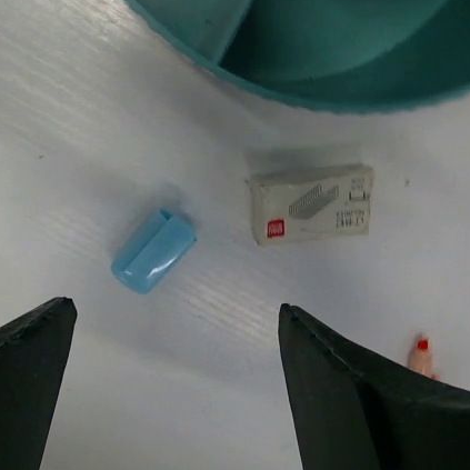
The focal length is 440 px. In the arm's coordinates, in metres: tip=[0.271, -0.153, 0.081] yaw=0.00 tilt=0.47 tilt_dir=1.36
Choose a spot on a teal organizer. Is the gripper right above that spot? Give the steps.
Teal organizer: at (340, 52)
Going straight down, the gripper lands at: (165, 248)
Offset right in the picture ~ 0.065 m
Offset up in the picture ~ 0.082 m
Picture right, in the arm's axes = (cos(yaw), sin(yaw)) = (cos(0.00), sin(0.00)) = (1.000, 0.000)
Picture up, in the arm's axes = (-sin(yaw), cos(yaw)) = (0.000, 1.000)
Move = offset right * picture right + offset up * picture up = 0.065 * (1.000, 0.000) + 0.082 * (0.000, 1.000) = (0.065, 0.082) m
Target = tip + move = (0.271, -0.153) + (0.065, 0.082) = (0.336, -0.071) m
Distance to move = sqrt(0.065**2 + 0.082**2) = 0.105 m
Lined up (within 0.02 m)? 0.105 >= 0.02, so no
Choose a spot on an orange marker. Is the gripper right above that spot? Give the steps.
Orange marker: at (421, 356)
Going straight down, the gripper lands at: (165, 248)
Offset right in the picture ~ 0.145 m
Offset up in the picture ~ -0.073 m
Picture right, in the arm's axes = (cos(yaw), sin(yaw)) = (cos(0.00), sin(0.00)) = (1.000, 0.000)
Picture up, in the arm's axes = (-sin(yaw), cos(yaw)) = (0.000, 1.000)
Move = offset right * picture right + offset up * picture up = 0.145 * (1.000, 0.000) + (-0.073) * (0.000, 1.000) = (0.145, -0.073) m
Target = tip + move = (0.271, -0.153) + (0.145, -0.073) = (0.416, -0.226) m
Distance to move = sqrt(0.145**2 + (-0.073)**2) = 0.162 m
Lined up (within 0.02 m)? 0.162 >= 0.02, so no
